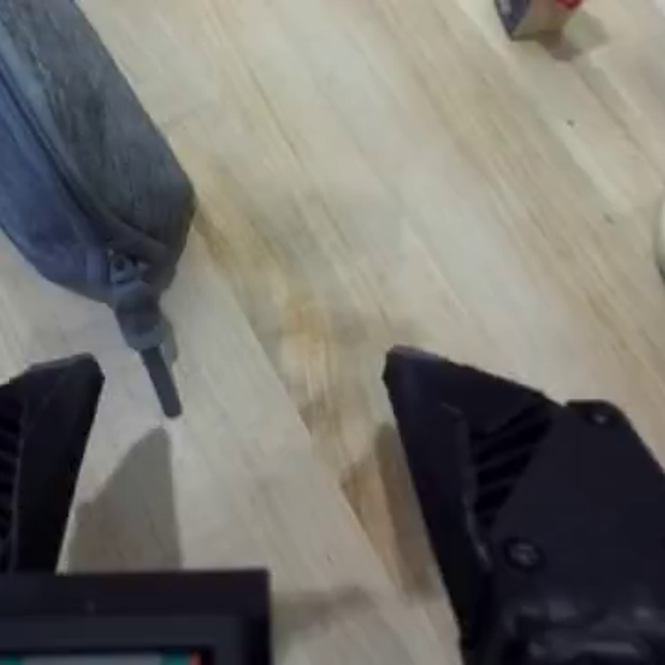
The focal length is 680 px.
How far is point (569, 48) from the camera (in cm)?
35.0
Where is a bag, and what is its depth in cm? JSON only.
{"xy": [52, 137], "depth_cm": 24.1}
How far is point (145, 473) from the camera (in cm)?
28.5
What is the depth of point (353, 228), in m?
0.319
